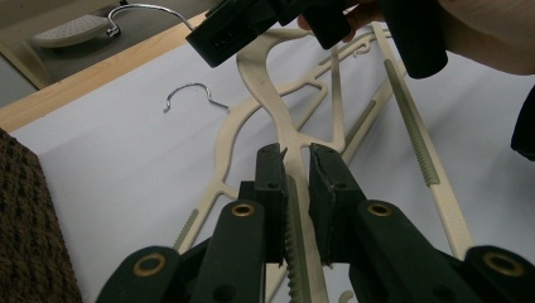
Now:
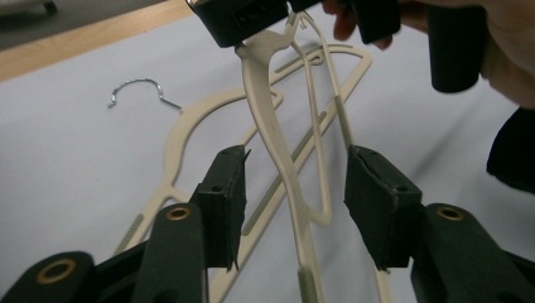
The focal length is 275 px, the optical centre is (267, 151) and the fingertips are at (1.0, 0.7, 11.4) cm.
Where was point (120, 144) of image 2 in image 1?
[175, 145]
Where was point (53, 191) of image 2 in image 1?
[121, 190]
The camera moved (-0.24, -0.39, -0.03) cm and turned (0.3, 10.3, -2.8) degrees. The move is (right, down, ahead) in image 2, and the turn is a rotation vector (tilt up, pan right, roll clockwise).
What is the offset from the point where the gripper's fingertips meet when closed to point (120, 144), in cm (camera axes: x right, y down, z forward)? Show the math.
Same point in image 1: (175, 145)
Lens distortion: small
Without the rotation = (175, 145) rotated by (-0.3, -10.3, 2.8) degrees = (116, 140)
Parallax in x = 116 - 120 = -4 px, too small to triangulate
Estimated depth ≈ 24.3 cm
Right of the camera = (x - centre x) * depth / focal length = (120 - 267) * 24.3 / 275 = -13.0 cm
Down from the camera = (y - centre y) * depth / focal length = (144 - 151) * 24.3 / 275 = -0.6 cm
From the fingertips = (right, down, depth) - fingertips = (-13.0, -0.6, 24.3) - (1.0, 0.7, 11.4) = (-14.0, -1.3, 12.9) cm
Between the fingers? no
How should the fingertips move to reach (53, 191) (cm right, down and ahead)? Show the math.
Same point in image 1: (121, 190)
Lens distortion: small
Without the rotation = (121, 190) rotated by (-0.3, -10.3, 2.8) degrees = (48, 187)
Parallax in x = 48 - 53 = -5 px, too small to triangulate
Estimated depth ≈ 21.3 cm
Right of the camera ≈ -16.8 cm
Down from the camera ≈ 3.1 cm
From the fingertips = (right, down, depth) - fingertips = (-16.8, 3.1, 21.3) - (1.0, 0.7, 11.4) = (-17.8, 2.4, 9.9) cm
Between the fingers? no
